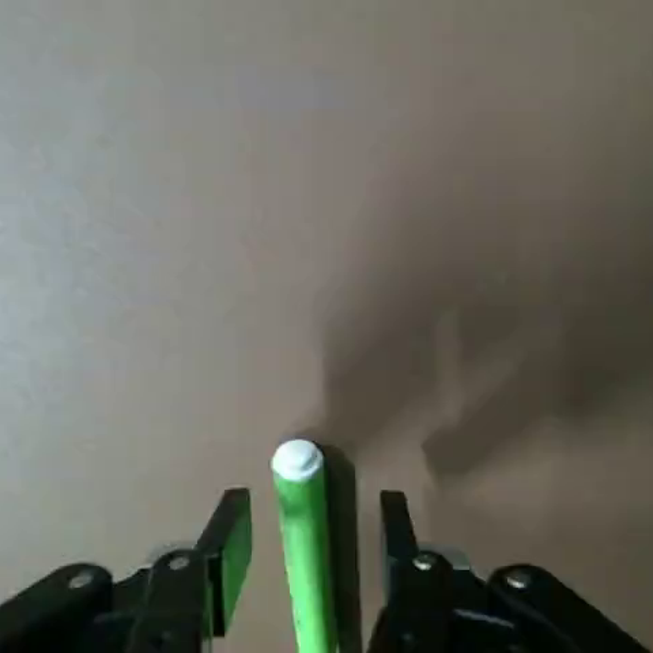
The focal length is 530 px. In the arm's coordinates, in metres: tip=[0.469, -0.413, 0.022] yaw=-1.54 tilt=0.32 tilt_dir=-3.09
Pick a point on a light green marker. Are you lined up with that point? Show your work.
Light green marker: at (306, 544)
Spot straight below the gripper: (317, 499)
Gap right in the image ~ -0.005 m
Gap up in the image ~ -0.018 m
Image right, in the arm's axes = (cos(yaw), sin(yaw)) = (cos(-1.54), sin(-1.54)) = (0.031, -1.000)
Image up, in the arm's axes = (-sin(yaw), cos(yaw)) = (1.000, 0.031)
Move = gap right * image right + gap up * image up = -0.005 * (0.031, -1.000) + (-0.018) * (1.000, 0.031) = (-0.018, 0.004) m
New position = tip + move = (0.469, -0.413) + (-0.018, 0.004) = (0.451, -0.409) m
Length of the move = sqrt((-0.018)**2 + 0.004**2) = 0.018 m
Lined up (within 0.02 m)? 0.018 < 0.02, so yes
